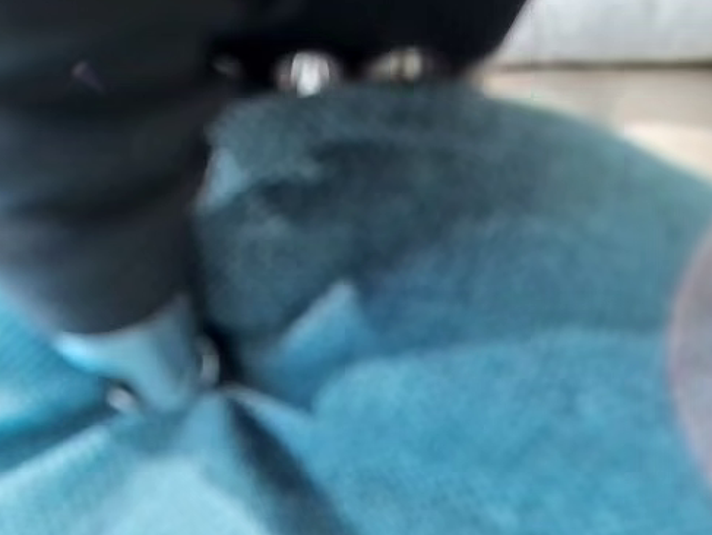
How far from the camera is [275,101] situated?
0.084 m

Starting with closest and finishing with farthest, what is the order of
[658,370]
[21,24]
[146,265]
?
1. [21,24]
2. [146,265]
3. [658,370]

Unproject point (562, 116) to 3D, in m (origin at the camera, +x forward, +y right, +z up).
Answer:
(0.092, 0.039, 0.029)

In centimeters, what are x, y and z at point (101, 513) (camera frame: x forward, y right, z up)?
(7.2, -4.2, -4.0)

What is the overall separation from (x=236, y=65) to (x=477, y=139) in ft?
0.154

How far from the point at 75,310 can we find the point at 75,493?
3.2 cm

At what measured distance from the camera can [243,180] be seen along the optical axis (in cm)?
8.1

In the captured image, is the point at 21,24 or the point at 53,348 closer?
the point at 21,24

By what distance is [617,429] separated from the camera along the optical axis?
78mm

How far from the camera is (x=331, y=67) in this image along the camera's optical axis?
0.291ft

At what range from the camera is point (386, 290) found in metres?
0.081

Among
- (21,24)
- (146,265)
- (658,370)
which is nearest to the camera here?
(21,24)

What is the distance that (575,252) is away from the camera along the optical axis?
0.299 ft

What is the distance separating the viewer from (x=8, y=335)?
0.073m

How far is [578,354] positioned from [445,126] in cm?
4.8

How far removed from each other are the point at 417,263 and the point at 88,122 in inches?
2.23

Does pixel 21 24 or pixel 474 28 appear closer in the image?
pixel 21 24

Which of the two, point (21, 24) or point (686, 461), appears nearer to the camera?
point (21, 24)

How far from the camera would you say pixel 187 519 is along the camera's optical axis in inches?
2.81

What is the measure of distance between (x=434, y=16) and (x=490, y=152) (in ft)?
0.090

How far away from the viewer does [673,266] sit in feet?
0.310

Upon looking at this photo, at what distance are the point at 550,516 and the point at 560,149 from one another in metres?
0.063

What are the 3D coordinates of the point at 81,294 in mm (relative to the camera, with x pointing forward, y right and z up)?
(63, -39, -4)
